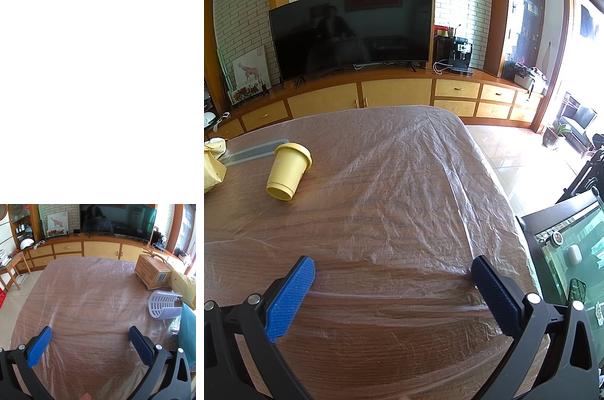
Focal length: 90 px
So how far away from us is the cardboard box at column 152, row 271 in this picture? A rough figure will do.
Roughly 14 cm.

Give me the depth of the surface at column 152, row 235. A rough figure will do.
Depth: 107 cm.

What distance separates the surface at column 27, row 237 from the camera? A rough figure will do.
About 96 cm.

